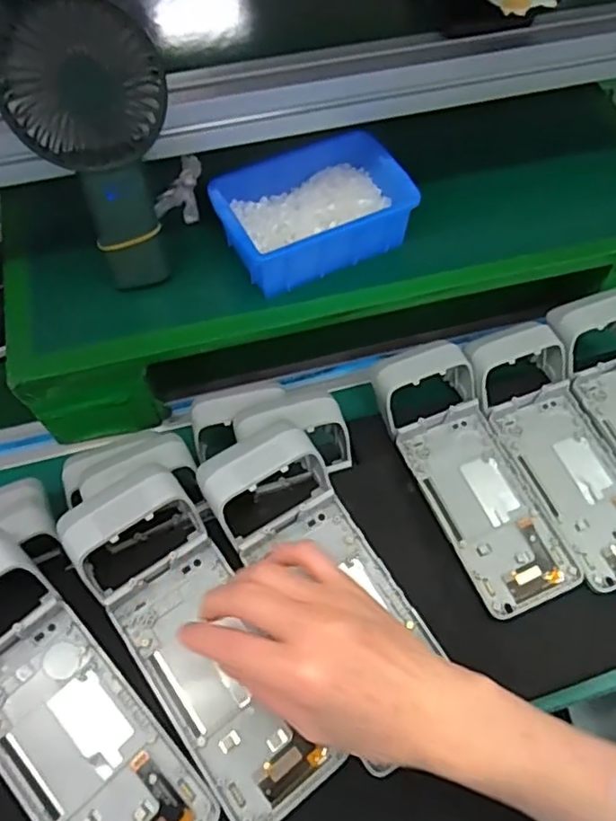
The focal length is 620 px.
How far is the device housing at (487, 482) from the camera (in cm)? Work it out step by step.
Edge pixels: (403, 352), (540, 605)
Physical size ≈ 23.3 cm
Size in the image = sqrt((540 - 403)^2 + (605 - 352)^2) = 288 px
Distance from the camera = focal length * physical size / size in the image = 620 * 23.3 / 288 = 50.2 cm
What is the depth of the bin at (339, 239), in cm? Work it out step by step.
Edge pixels: (229, 244), (407, 172)
Physical size ≈ 15.8 cm
Size in the image = sqrt((407 - 229)^2 + (244 - 172)^2) = 192 px
Distance from the camera = focal length * physical size / size in the image = 620 * 15.8 / 192 = 51.0 cm
